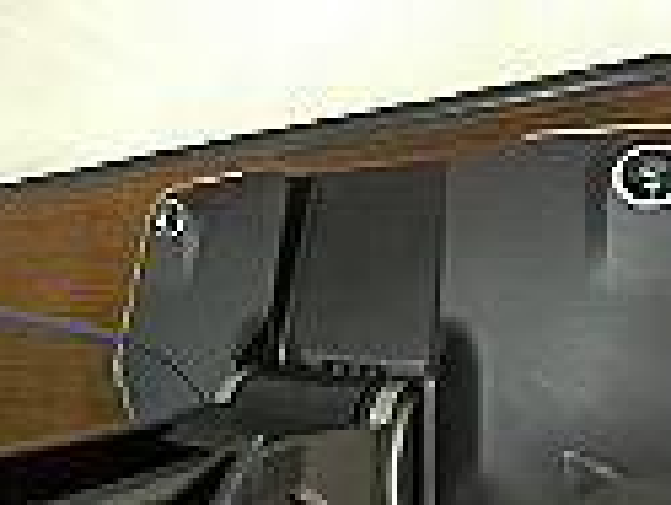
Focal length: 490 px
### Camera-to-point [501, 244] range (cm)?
44.2

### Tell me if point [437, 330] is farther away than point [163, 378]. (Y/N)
N

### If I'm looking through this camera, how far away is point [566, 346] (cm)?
40.1

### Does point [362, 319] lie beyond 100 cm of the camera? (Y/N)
N

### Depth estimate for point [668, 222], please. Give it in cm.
38.7

